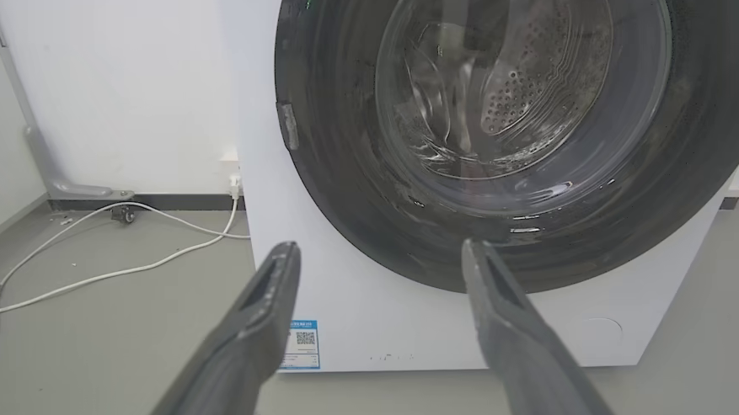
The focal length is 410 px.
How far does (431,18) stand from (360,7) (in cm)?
8.4

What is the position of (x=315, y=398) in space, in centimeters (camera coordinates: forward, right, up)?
(67.7, -9.1, -32.0)

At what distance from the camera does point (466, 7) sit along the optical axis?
0.430 meters

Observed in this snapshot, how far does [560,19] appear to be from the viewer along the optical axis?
1.432ft

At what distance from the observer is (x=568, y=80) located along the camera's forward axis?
478mm

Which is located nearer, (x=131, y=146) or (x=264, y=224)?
(x=264, y=224)

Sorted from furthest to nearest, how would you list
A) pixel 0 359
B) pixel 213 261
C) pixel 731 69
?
pixel 213 261, pixel 0 359, pixel 731 69

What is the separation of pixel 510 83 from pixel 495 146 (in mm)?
78

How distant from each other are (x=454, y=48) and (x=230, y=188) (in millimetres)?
903

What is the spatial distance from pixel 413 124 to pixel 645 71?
25.8 centimetres

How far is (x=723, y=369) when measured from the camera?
0.695m

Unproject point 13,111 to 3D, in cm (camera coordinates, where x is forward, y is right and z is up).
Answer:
(105.9, -90.2, 24.4)

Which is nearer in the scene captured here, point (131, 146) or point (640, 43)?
point (640, 43)

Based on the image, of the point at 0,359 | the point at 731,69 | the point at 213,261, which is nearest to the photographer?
the point at 731,69

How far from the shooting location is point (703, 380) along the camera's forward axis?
0.678 m

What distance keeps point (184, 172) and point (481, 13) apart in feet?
3.296

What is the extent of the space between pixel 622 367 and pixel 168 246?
3.529ft

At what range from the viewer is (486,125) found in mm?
511

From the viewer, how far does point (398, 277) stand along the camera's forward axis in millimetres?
572

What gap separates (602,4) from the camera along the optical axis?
1.355ft

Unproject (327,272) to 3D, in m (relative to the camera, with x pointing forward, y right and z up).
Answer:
(0.569, -0.058, -0.090)

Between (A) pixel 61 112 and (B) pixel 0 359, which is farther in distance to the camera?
(A) pixel 61 112

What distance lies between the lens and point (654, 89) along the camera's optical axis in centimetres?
42.8
